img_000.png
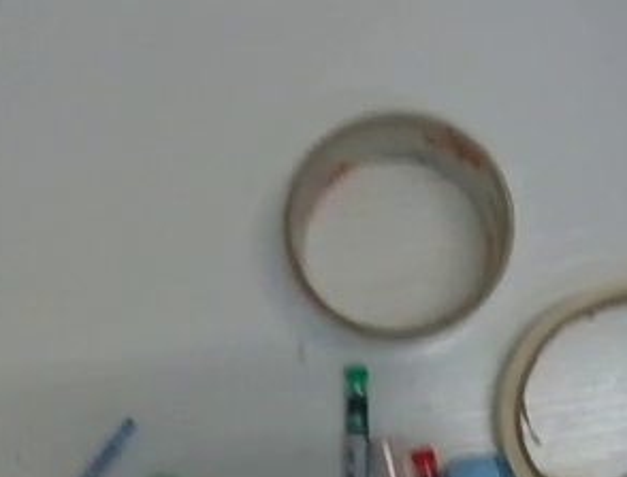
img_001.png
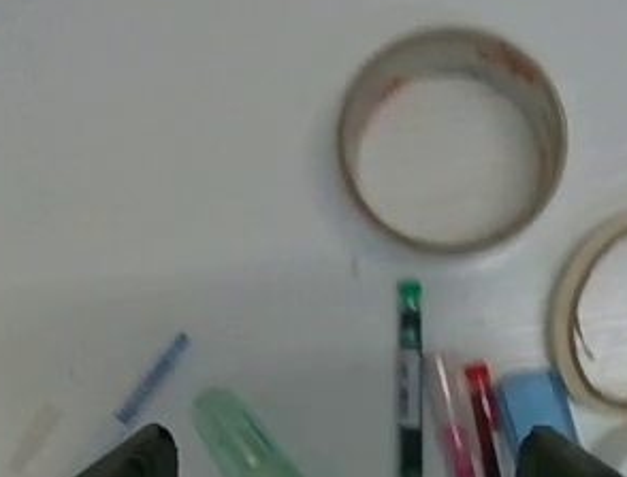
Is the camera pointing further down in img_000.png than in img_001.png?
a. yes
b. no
b. no
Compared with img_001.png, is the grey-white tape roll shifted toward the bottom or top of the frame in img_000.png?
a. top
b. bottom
b. bottom
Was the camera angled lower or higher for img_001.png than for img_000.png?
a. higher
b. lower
b. lower
